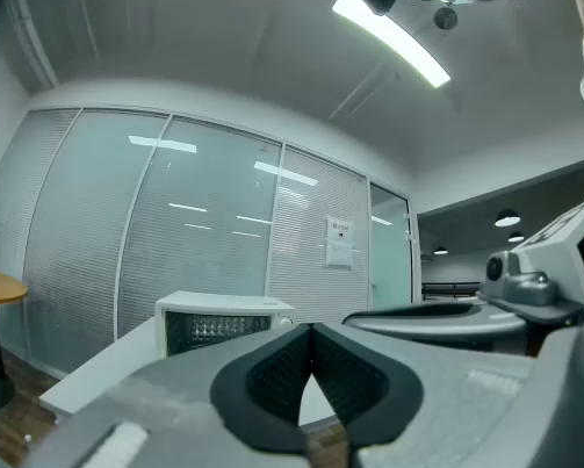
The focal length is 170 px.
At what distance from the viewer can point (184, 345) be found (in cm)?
57.7

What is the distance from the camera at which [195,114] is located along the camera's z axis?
1.32 metres

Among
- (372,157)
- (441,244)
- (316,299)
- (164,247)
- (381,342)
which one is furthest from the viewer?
(441,244)

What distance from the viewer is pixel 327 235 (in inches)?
62.55

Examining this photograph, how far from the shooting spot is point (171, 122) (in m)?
1.24

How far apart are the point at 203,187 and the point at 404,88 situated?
8.323ft

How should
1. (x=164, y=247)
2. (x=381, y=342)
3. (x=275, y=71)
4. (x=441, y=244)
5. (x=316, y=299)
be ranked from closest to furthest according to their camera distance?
(x=381, y=342)
(x=164, y=247)
(x=316, y=299)
(x=275, y=71)
(x=441, y=244)

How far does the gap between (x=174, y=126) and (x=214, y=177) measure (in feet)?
2.11

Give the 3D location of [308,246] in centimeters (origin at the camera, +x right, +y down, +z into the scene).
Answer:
(13.9, 11.0, 149.0)

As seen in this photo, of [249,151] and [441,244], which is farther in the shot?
[441,244]

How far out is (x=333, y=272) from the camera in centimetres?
153.6

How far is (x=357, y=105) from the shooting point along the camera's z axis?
1.84 m

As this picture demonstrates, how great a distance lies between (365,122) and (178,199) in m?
2.46

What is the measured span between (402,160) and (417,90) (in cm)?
112.6

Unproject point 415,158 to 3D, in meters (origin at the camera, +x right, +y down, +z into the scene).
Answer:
(1.999, -1.250, 2.346)

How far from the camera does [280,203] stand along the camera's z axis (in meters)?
1.47

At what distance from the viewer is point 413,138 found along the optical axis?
7.162 feet

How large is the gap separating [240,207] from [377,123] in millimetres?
2233

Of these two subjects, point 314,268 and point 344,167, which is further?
point 344,167

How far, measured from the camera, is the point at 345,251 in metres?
1.63

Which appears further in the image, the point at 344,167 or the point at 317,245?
the point at 344,167

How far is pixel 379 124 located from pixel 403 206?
1.24 metres

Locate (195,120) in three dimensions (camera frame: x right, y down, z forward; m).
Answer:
(-0.878, -1.016, 1.315)
